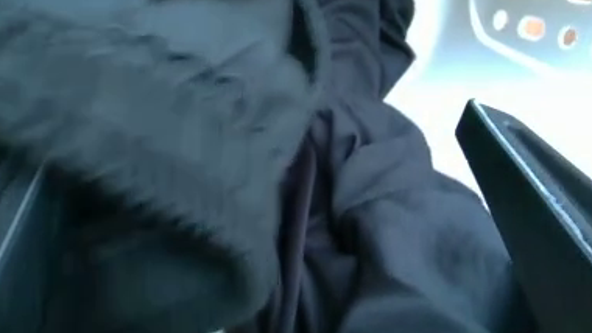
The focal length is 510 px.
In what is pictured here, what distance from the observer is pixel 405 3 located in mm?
417

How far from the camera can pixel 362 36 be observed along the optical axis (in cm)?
38.9

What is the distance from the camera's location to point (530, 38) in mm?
388

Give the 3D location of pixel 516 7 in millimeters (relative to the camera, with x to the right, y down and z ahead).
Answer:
(167, -123, 397)

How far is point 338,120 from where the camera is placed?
0.315 m

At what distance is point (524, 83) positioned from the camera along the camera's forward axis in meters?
0.385

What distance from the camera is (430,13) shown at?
443 mm

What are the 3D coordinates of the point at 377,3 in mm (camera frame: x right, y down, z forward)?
(64, -129, 399)

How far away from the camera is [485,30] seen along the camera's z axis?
1.383 ft

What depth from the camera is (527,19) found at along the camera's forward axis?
1.280 feet

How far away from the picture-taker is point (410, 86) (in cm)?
44.0

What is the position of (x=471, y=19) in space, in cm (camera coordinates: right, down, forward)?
(14.4, -12.3, 42.8)
